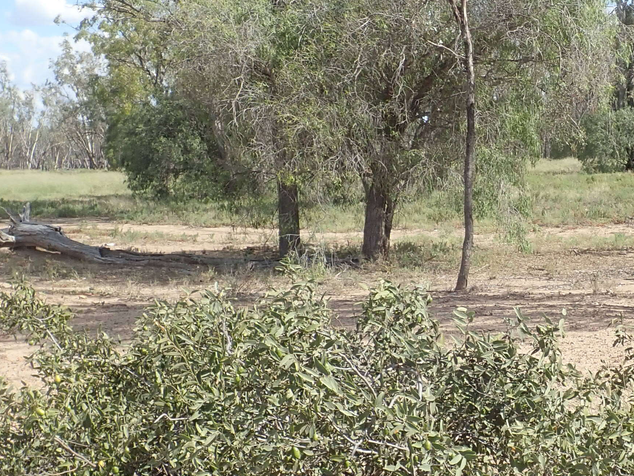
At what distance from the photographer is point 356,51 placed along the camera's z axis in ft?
45.6

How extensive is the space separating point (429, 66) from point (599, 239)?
7.35 metres

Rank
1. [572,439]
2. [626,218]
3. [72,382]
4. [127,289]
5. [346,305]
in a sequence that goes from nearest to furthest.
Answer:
[572,439] → [72,382] → [346,305] → [127,289] → [626,218]

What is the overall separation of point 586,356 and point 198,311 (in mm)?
4665

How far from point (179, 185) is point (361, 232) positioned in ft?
12.4

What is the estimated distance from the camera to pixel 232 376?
4.02 meters

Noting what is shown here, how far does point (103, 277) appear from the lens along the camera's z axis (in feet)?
52.9

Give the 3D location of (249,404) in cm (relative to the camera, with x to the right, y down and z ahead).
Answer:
(-25, 63, 394)

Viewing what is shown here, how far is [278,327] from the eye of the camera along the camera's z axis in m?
4.06

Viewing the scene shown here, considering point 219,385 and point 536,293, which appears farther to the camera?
point 536,293

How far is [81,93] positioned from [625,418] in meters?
69.0

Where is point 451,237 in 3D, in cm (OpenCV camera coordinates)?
(264, -2, 2017)

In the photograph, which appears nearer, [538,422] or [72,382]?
[538,422]

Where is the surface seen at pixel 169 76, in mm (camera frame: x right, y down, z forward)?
(-2244, -2497, 16758)

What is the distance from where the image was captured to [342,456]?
12.2ft

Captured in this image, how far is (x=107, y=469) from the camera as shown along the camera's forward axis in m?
4.22

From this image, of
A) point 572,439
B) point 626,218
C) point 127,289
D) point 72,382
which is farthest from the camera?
point 626,218

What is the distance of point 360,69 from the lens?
14.1 metres

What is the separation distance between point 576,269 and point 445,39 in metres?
4.13

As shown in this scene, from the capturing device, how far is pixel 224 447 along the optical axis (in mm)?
3885

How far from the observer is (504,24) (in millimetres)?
13939

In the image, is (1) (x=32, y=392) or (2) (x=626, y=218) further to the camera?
(2) (x=626, y=218)

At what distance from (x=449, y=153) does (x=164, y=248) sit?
730 centimetres
